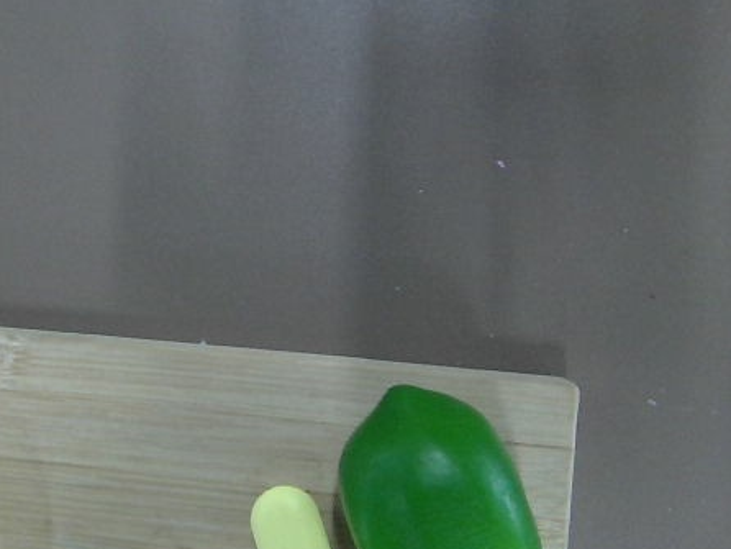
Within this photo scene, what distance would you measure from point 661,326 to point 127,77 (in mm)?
200

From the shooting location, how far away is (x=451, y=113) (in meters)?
0.259

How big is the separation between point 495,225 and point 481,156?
0.93 inches

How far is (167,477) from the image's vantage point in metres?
0.240

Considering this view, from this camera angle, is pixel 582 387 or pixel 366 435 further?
pixel 582 387

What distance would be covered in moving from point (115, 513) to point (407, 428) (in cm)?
10.7

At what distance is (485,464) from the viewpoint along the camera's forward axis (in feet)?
0.658

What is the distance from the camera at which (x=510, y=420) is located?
0.239 meters

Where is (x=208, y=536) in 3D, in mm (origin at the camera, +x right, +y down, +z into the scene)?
(-50, 84, 240)

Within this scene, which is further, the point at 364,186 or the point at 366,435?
the point at 364,186

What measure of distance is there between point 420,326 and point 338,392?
3.8cm

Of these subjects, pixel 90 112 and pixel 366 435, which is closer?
pixel 366 435

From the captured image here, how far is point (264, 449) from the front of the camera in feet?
0.787

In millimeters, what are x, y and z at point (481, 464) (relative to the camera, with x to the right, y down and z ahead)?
(30, 50, 200)

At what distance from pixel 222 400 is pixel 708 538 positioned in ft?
0.539

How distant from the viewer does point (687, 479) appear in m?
0.255

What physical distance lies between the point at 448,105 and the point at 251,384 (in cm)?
11.4

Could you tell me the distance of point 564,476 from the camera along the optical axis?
239 mm

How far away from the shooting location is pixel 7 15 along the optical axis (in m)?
0.262

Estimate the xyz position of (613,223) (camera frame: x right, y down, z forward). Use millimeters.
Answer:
(81, -17, 258)

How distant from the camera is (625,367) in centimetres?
25.6
